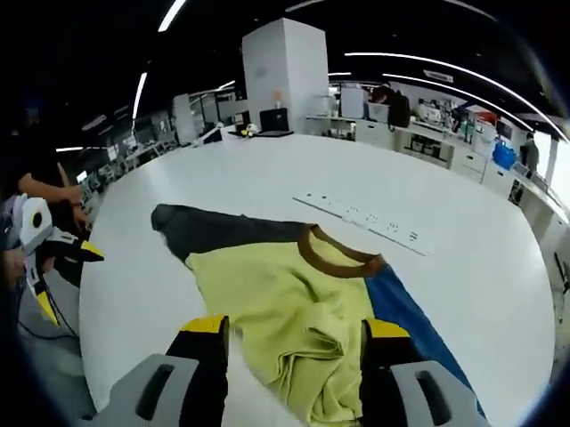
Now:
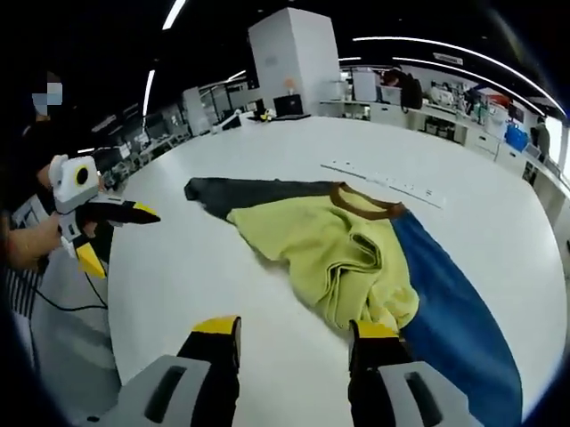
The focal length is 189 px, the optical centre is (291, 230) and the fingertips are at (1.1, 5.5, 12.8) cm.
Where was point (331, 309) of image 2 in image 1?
[283, 395]
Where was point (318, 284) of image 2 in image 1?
[271, 365]
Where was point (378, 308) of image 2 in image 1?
[331, 404]
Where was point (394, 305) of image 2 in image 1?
[352, 397]
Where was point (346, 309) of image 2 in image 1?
[299, 398]
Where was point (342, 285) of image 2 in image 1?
[295, 373]
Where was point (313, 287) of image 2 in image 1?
[265, 366]
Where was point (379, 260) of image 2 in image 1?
[340, 348]
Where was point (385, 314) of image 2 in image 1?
[338, 411]
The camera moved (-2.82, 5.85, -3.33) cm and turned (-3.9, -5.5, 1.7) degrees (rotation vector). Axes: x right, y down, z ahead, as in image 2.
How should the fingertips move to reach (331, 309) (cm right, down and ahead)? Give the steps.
In image 1: (283, 395)
Lens distortion: too large to triangulate
Depth by eye ≈ 16.0 cm
Right of the camera ≈ 3.7 cm
Down from the camera ≈ 7.2 cm
From the fingertips = (right, down, depth) - fingertips = (3.7, 7.2, 16.0) - (1.1, 5.5, 12.8) = (2.6, 1.7, 3.2) cm
Between the fingers? no
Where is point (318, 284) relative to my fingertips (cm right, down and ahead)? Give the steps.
In image 1: (271, 365)
Lens distortion: too large to triangulate
Depth by eye ≈ 18.0 cm
Right of the camera ≈ 2.7 cm
Down from the camera ≈ 5.3 cm
From the fingertips = (right, down, depth) - fingertips = (2.7, 5.3, 18.0) - (1.1, 5.5, 12.8) = (1.6, -0.2, 5.2) cm
Between the fingers? no
